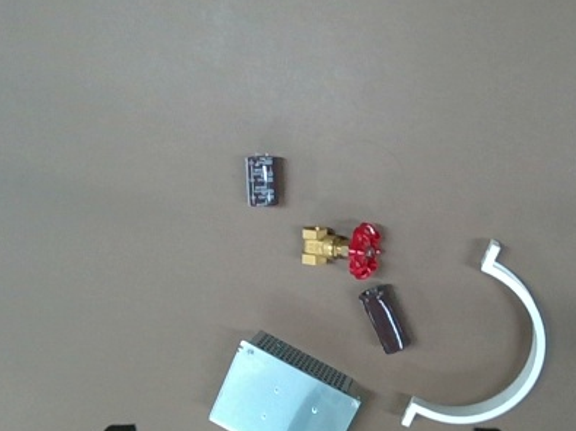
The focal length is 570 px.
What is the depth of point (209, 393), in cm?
61.1
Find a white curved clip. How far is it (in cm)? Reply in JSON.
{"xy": [538, 345], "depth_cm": 50.8}
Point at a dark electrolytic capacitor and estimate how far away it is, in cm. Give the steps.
Position in the image: (379, 319)
Endpoints: (372, 287), (401, 349)
Size in the image = √((401 - 372)² + (349 - 287)²) = 68 px
Actual size ≈ 6.5 cm
Depth = focal length · actual size / size in the image = 570 · 6.5 / 68 = 54.5 cm
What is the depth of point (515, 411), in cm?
54.9
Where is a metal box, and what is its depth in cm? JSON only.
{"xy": [286, 406], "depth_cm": 55.4}
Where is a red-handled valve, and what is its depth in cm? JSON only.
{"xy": [344, 248], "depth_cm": 52.6}
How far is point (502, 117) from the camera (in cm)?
50.0
